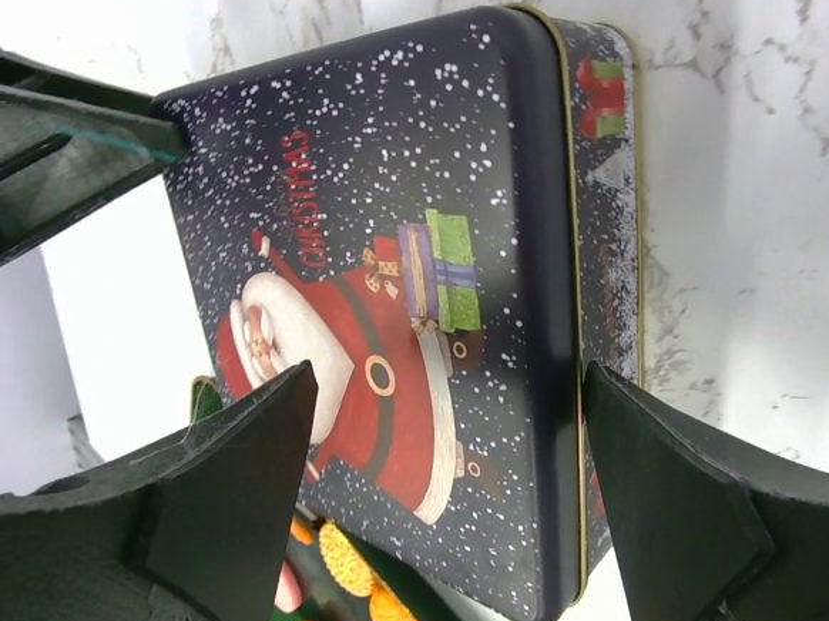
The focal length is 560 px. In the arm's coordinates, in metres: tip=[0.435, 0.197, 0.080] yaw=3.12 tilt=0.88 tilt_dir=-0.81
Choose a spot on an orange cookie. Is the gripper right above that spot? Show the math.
Orange cookie: pixel (346, 564)
Going straight down, the gripper lands at: (446, 379)
Offset right in the image ≈ -0.124 m
Offset up in the image ≈ -0.171 m
Image right, in the arm's axes = (cos(yaw), sin(yaw)) = (cos(3.12), sin(3.12)) = (-1.000, 0.022)
Image up, in the arm's axes = (-sin(yaw), cos(yaw)) = (-0.022, -1.000)
Move = offset right * image right + offset up * image up = -0.124 * (-1.000, 0.022) + (-0.171) * (-0.022, -1.000) = (0.128, 0.168) m
Goal = tip + move = (0.435, 0.197) + (0.128, 0.168) = (0.563, 0.365) m
Distance to move = sqrt(0.128^2 + 0.168^2) = 0.211 m
Lined up (within 0.02 m)? 0.211 >= 0.02, so no
